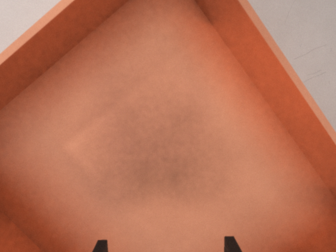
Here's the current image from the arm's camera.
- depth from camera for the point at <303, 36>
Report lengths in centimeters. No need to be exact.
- I'd say 18 centimeters.
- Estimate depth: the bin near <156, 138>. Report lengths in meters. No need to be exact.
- The depth is 0.18 meters.
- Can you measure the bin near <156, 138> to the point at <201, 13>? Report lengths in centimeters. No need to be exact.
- My estimate is 9 centimeters.
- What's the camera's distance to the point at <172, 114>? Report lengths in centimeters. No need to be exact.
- That's 18 centimeters.
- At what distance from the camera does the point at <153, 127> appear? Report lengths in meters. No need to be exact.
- Looks like 0.18 meters.
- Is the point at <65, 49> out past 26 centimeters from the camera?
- no
